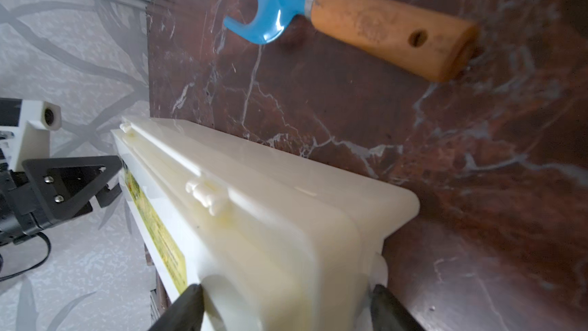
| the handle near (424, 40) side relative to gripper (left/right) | right |
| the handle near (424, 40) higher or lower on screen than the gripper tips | higher |
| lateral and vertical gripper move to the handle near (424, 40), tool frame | 5.6 cm right, then 8.8 cm up |
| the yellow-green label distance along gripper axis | 1.7 cm |
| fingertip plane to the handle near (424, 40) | 4.2 cm |
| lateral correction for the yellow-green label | 5.3 cm left |
